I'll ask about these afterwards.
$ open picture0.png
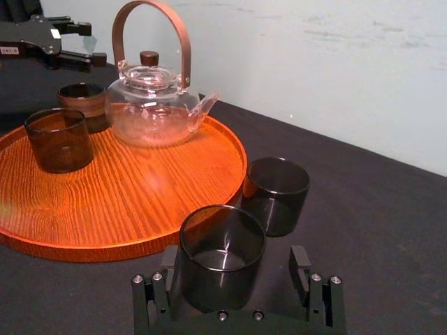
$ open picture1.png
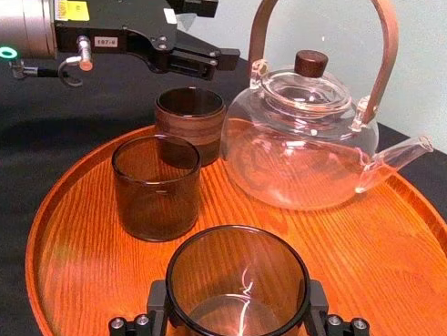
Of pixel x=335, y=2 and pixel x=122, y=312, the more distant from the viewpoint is pixel x=335, y=2.
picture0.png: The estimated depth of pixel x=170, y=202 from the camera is 310 millimetres.
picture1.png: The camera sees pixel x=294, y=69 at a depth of 306 millimetres.
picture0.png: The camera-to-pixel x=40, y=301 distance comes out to 211 millimetres.
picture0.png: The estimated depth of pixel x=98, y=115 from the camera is 412 millimetres.
